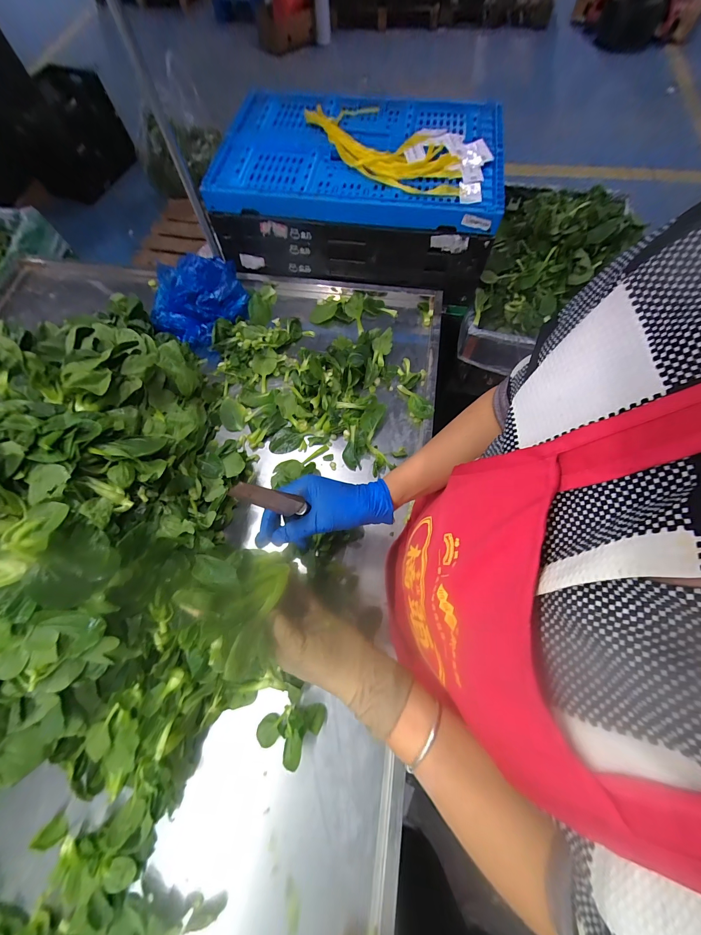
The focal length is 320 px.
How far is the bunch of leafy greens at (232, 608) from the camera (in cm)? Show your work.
Edge pixels: (233, 551), (233, 682)
True size ~ 13.8 cm
Size in pixels = 682 - 551 = 131 px
Distance = focal length * true size / size in pixels = 320 * 13.8 / 131 = 33.7 cm
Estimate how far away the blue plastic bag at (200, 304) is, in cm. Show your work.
Edge pixels: (199, 256), (200, 355)
True size ~ 21.4 cm
Size in pixels = sqrt((200 - 199)**2 + (355 - 256)**2) = 99 px
Distance = focal length * true size / size in pixels = 320 * 21.4 / 99 = 69.2 cm
